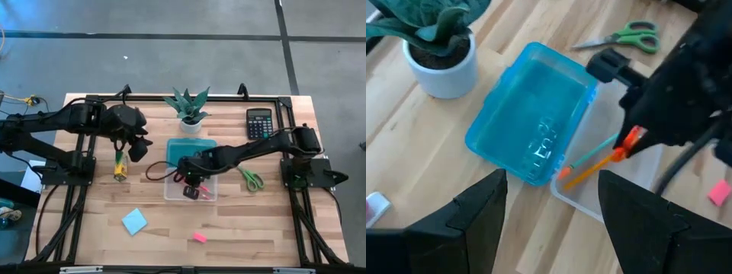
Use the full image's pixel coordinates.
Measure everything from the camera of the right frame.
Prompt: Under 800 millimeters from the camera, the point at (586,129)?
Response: yes

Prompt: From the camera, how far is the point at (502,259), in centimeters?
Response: 32.6 centimeters

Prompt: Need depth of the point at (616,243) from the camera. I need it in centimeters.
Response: 8.9 centimeters

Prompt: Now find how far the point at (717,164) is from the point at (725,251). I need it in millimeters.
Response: 478 millimeters

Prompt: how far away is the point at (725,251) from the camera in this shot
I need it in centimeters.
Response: 4.7 centimeters

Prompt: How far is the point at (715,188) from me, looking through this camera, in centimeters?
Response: 42.8 centimeters

